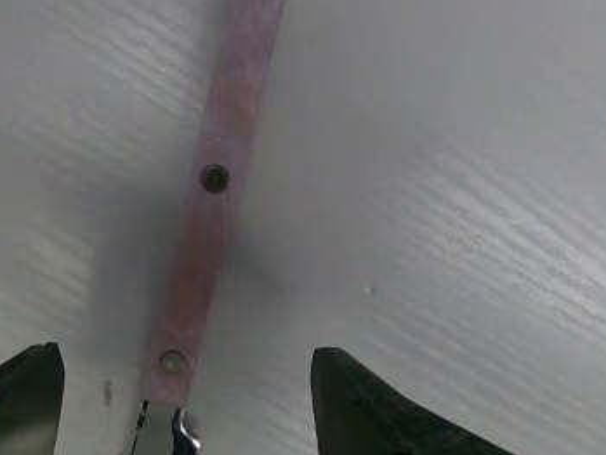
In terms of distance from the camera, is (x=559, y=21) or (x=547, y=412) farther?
(x=547, y=412)

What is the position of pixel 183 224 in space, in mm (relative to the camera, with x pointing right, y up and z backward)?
(-28, 1, -155)

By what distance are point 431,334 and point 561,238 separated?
36 millimetres

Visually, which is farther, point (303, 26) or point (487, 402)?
point (487, 402)

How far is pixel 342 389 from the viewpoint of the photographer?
11.5 cm

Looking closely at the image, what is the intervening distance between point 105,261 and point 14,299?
0.025 meters

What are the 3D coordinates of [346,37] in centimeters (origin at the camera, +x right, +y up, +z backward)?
(0.8, 3.9, -14.7)

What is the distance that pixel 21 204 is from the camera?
5.92 inches

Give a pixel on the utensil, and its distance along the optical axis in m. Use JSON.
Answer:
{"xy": [216, 178], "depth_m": 0.153}

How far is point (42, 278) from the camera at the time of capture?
0.508 feet

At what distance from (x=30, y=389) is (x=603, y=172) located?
12.8 centimetres

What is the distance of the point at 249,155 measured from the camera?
15.2 cm

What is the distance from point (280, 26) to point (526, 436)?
0.115 meters

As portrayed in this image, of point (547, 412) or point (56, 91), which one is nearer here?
point (56, 91)

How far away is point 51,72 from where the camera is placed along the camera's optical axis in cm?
14.4

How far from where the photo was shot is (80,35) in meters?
0.143

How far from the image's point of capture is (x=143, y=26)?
143 mm

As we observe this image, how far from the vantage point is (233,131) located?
15.0 centimetres
